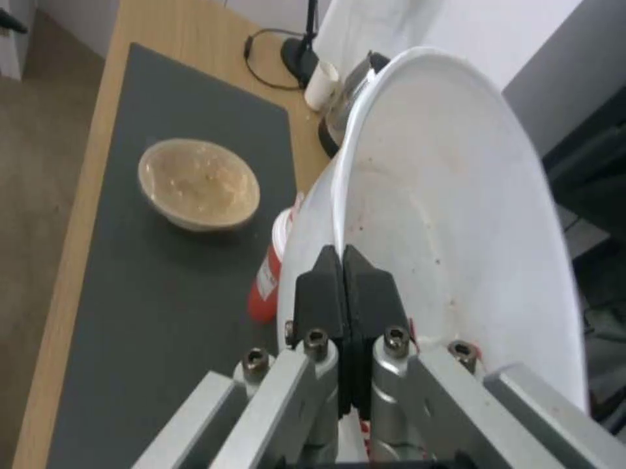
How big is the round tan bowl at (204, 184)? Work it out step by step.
Actual span ≈ 21.1 cm
Opposite edges: (140, 184), (258, 184)
Apparent span = 258 − 140 = 118 px
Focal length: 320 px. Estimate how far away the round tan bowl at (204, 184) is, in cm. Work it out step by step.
Depth = focal length × actual span / apparent span = 320 × 21.1 / 118 = 57.2 cm
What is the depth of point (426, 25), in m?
0.794
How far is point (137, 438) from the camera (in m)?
0.433
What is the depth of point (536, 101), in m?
0.614
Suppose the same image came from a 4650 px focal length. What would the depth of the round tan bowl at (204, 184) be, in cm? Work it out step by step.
Depth = focal length × actual span / apparent span = 4650 × 21.1 / 118 = 831.5 cm
